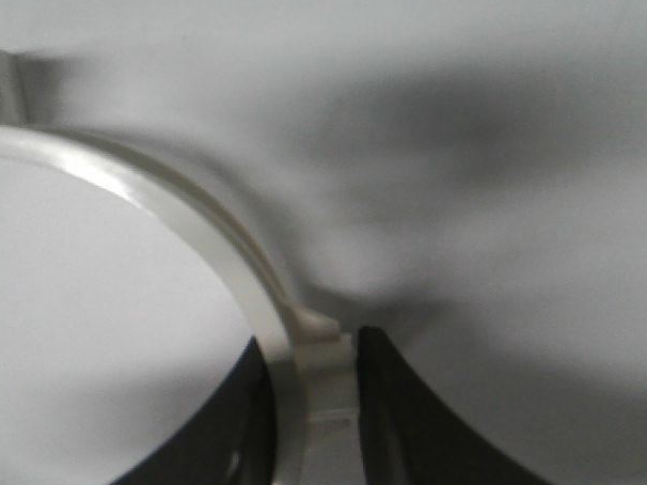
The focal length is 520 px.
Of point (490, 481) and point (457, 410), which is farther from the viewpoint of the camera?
point (457, 410)

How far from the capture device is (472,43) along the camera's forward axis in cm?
11.8

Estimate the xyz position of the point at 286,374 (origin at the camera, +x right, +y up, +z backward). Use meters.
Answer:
(-0.007, -0.024, -0.095)

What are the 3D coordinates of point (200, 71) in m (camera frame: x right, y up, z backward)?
(-0.028, 0.039, -0.118)

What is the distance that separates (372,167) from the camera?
0.12 m

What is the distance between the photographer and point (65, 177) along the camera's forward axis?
12.2 cm

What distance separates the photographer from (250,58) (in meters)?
0.12

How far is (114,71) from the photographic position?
0.386 ft

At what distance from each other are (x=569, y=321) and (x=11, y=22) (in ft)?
0.48

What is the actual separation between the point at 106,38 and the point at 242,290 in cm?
6.6

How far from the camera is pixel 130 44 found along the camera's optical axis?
11.7 centimetres

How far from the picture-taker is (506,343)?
0.13 m

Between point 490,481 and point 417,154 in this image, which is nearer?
point 490,481

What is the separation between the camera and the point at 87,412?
0.13 meters

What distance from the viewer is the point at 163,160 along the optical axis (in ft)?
0.40

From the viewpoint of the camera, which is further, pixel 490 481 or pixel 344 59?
pixel 344 59

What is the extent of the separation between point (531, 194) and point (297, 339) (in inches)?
2.50

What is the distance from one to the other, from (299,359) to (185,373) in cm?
4.3

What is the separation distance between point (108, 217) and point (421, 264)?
75 mm

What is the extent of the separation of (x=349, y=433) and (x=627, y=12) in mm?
108

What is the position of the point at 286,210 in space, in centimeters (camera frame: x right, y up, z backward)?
(-0.9, 0.7, -12.3)
